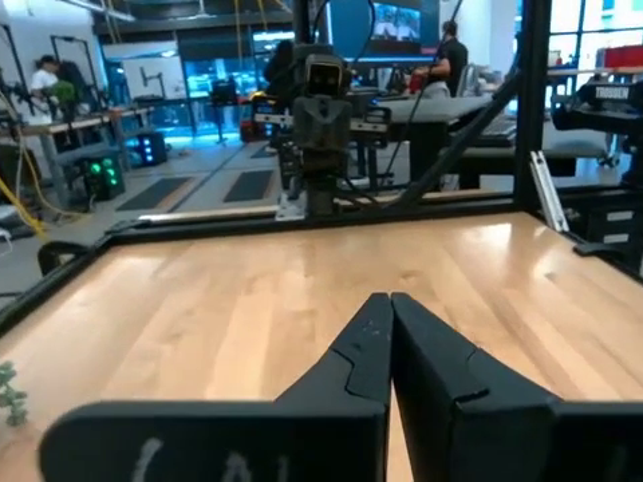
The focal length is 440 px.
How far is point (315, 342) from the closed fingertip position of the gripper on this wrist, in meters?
0.33

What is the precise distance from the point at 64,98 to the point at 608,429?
16.652ft

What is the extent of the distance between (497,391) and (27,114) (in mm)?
4989

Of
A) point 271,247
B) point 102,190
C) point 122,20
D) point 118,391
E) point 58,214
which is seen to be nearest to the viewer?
point 118,391

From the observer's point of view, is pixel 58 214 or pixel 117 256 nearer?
pixel 117 256

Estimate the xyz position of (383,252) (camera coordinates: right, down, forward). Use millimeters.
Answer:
(92, 17, 631)

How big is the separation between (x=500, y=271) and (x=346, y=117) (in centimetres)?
28.1

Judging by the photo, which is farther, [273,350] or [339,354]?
[273,350]

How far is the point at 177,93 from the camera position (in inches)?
204.60

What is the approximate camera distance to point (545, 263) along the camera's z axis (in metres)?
0.55

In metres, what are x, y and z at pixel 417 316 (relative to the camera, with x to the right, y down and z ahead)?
(0.020, 0.016, 0.091)

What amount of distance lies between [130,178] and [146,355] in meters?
5.26

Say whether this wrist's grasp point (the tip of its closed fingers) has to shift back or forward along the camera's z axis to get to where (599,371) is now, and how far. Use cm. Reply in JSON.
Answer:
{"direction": "forward", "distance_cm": 23.7}

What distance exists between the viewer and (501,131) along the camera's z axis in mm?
896

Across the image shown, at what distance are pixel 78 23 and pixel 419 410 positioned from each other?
5.95 meters

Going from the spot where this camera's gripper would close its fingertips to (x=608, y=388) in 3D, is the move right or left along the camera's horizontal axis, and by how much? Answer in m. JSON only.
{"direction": "right", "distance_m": 0.210}

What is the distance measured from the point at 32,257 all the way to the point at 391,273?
3371 millimetres

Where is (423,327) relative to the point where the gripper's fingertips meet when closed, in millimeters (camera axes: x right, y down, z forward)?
(3, -3, -24)

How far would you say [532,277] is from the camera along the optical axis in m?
0.51

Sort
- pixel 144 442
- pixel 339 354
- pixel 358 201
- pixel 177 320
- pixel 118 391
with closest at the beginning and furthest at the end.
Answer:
pixel 144 442, pixel 339 354, pixel 118 391, pixel 177 320, pixel 358 201

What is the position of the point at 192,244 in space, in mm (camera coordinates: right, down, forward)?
(-214, 6, 736)

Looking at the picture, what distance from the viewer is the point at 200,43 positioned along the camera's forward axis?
5.12 meters

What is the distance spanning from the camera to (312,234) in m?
0.73

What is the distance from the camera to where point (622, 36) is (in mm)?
4154

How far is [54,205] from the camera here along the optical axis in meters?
4.05

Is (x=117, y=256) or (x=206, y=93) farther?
(x=206, y=93)

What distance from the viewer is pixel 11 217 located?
3702 mm
